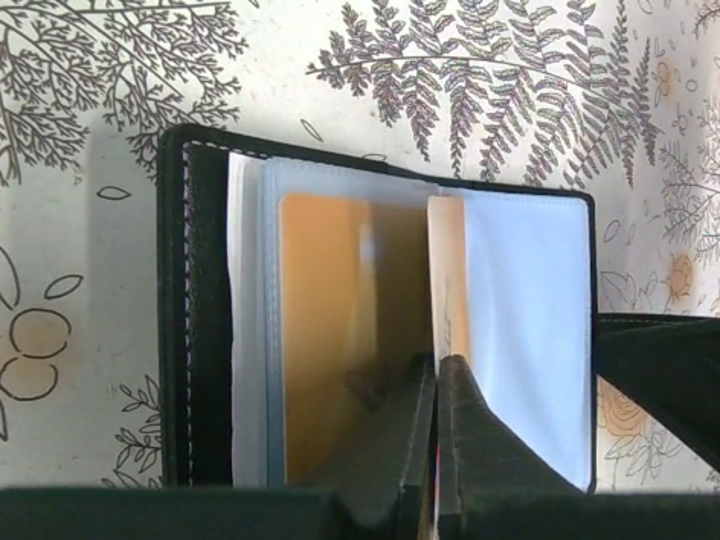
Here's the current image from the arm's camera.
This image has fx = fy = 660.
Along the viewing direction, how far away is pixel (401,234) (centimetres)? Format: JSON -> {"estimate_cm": 13.7}
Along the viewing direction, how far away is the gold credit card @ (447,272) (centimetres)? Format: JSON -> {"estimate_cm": 14.7}
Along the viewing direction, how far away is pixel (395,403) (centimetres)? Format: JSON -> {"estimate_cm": 11.2}
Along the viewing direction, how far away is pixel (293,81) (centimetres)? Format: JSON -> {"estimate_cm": 15.4}
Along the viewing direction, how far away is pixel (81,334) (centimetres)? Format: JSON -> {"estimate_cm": 12.8}
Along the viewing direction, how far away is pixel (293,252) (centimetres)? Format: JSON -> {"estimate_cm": 11.6}
